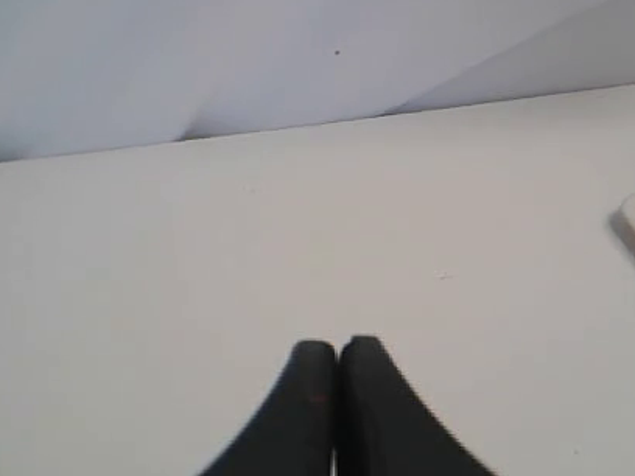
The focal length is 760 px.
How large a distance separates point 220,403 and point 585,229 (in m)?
0.25

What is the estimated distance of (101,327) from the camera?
17.39 inches

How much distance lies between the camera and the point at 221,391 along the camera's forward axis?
1.272ft

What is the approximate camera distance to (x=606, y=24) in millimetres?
633

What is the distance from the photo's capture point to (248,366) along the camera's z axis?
401 mm

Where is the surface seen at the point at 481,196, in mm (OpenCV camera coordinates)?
(114, -29, 529)

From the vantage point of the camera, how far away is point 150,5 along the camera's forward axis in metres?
0.56

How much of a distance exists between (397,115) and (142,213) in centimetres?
23.7

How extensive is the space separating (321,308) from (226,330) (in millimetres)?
55

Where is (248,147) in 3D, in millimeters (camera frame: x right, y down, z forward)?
(-58, -76, 640)

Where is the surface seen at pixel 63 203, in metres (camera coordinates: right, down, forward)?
(-0.189, -0.026, 0.576)

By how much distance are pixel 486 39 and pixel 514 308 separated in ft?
0.93

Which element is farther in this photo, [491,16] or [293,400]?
[491,16]

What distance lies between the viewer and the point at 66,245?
1.719 ft

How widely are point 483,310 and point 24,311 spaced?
268 millimetres

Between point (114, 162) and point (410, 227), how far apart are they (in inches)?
10.54

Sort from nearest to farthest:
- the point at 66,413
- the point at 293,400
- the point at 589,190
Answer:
the point at 293,400
the point at 66,413
the point at 589,190

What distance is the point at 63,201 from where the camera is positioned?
0.58m

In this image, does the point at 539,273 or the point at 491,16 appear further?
the point at 491,16

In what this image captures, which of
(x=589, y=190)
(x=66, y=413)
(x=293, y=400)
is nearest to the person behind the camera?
(x=293, y=400)

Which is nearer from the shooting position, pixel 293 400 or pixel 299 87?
pixel 293 400

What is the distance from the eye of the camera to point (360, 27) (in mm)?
594

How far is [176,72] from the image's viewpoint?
23.45 inches
